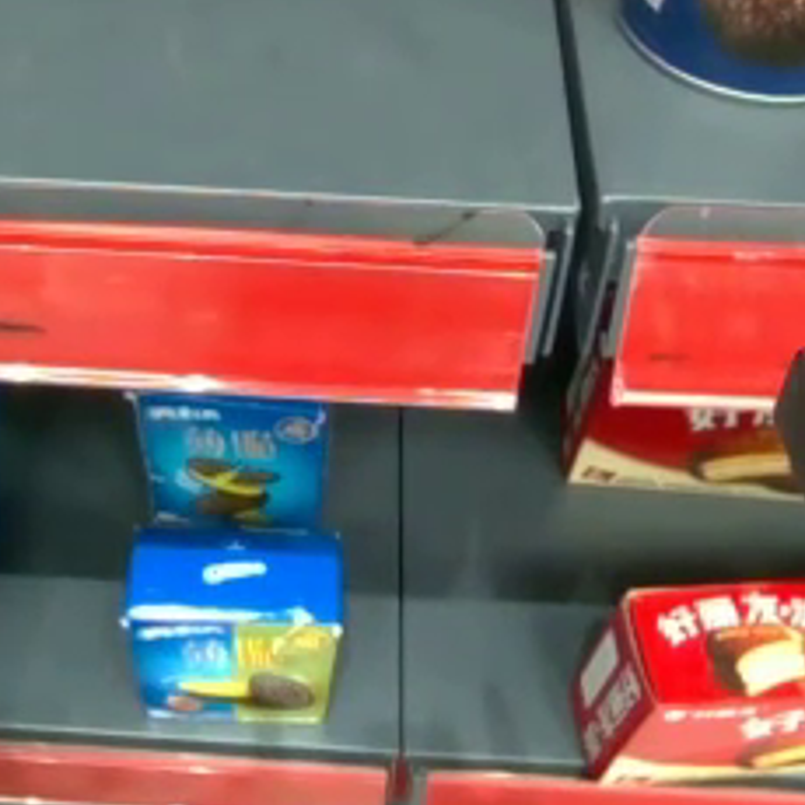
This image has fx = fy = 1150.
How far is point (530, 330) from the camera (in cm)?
28.6
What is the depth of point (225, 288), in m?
0.280
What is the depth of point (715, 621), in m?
0.516
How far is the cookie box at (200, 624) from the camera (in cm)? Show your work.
Real span: about 9.7 cm
Edges: (123, 622), (340, 629)
Span in the image = sqrt((340 - 123)^2 + (629 - 622)^2) = 217 px
Depth = focal length * real span / span in the image = 1150 * 9.7 / 217 = 51.4 cm
